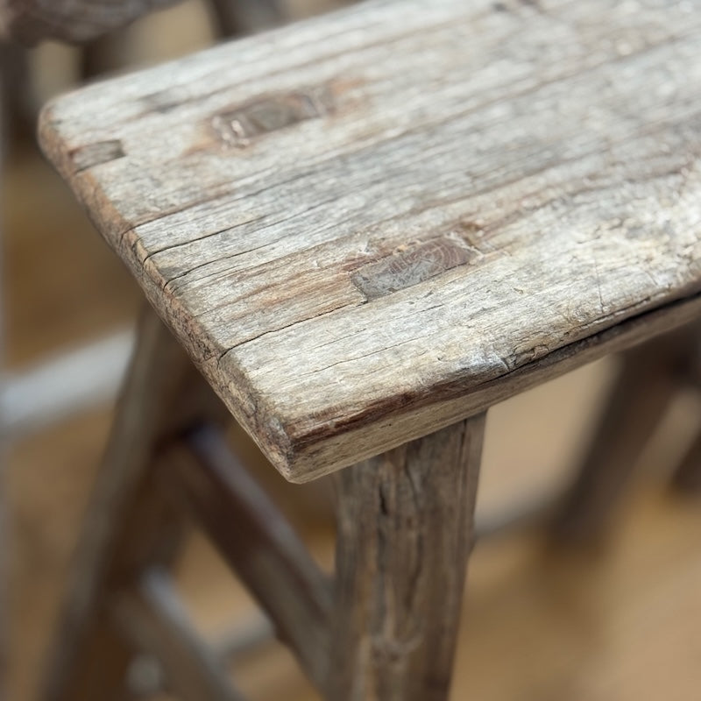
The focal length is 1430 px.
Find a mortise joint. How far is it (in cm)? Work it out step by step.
Position in the image: (271, 115)
Edges: (215, 131), (331, 97)
Size in pixels = sqrt((331 - 215)**2 + (131 - 97)**2) = 121 px
Physical size ~ 4.4 cm
Depth = focal length * physical size / size in pixels = 1430 * 4.4 / 121 = 52.0 cm
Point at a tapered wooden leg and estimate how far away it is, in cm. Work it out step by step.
Position in the image: (623, 434)
Edges: (569, 541), (683, 329)
Size in pixels = sqrt((683 - 569)**2 + (541 - 329)**2) = 241 px
Physical size ~ 15.6 cm
Depth = focal length * physical size / size in pixels = 1430 * 15.6 / 241 = 92.6 cm
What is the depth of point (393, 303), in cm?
46.0
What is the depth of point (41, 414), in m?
0.838
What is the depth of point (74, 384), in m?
0.862
